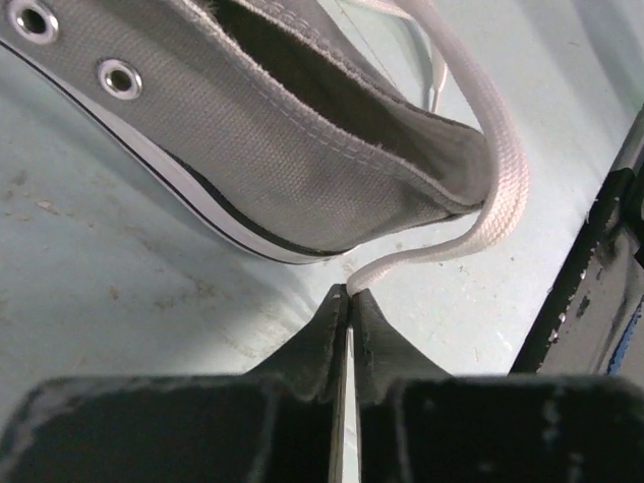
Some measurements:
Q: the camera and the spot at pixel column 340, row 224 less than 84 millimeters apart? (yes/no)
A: no
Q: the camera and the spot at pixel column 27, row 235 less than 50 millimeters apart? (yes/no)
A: no
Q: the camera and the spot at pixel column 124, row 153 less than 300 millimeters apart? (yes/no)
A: yes
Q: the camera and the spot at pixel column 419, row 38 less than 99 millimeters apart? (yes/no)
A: no
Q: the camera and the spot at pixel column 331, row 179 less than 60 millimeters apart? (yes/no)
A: no
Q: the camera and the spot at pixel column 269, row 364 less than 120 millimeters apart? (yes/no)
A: yes
